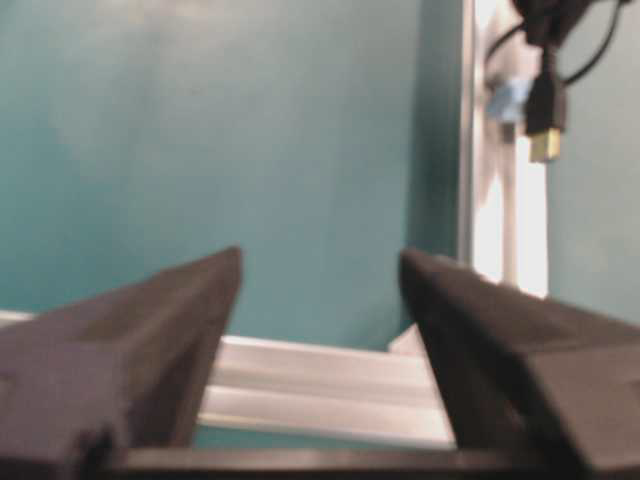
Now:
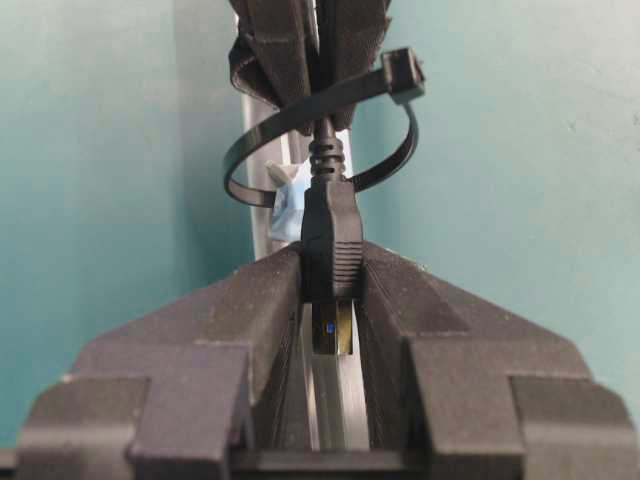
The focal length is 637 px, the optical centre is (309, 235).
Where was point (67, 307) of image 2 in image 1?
[330, 145]
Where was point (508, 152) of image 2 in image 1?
[624, 120]
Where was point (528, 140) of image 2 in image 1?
[638, 116]
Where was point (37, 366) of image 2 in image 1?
[306, 174]
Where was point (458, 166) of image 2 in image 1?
[590, 121]
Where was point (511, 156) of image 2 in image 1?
[625, 123]
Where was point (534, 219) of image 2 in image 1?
[636, 162]
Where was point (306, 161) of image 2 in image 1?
[514, 74]
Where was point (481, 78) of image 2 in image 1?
[611, 74]
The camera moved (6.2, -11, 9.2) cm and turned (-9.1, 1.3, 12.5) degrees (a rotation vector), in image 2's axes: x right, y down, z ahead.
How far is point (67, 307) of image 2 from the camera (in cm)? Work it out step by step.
Match in image 1: (330, 145)
Lens distortion: small
With the camera's turn undone = (330, 145) rotated by (9.1, -1.3, -12.5) degrees = (284, 38)
Disparity in y = 38 − 307 = -269 px
Pixels from centre = 38 − 235 = -197 px
Depth = (focal length × move down − pixels from centre × move ahead) ÷ disparity = (637 × (-11) − (-197) × 9.2) ÷ (-269) = (-7007 − (-1812.4)) ÷ (-269) = -5194.6 ÷ (-269) = 19.3 cm
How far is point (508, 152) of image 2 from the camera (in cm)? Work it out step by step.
Match in image 1: (624, 120)
Lens distortion: small
With the camera's turn undone = (624, 120) rotated by (9.1, -1.3, -12.5) degrees = (577, -54)
Disparity in y = -54 − 152 = -206 px
Pixels from centre = -54 − 235 = -289 px
Depth = (focal length × move down − pixels from centre × move ahead) ÷ disparity = (637 × (-11) − (-289) × 9.2) ÷ (-206) = (-7007 − (-2658.8)) ÷ (-206) = -4348.2 ÷ (-206) = 21.1 cm
